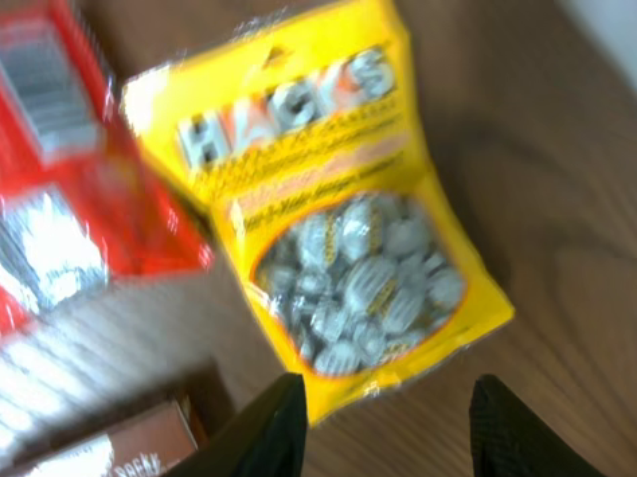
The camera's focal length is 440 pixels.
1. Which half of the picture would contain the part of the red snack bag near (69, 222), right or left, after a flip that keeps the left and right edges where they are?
left
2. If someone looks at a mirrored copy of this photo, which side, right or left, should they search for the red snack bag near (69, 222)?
right
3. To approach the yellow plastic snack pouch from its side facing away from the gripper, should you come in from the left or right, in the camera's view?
left
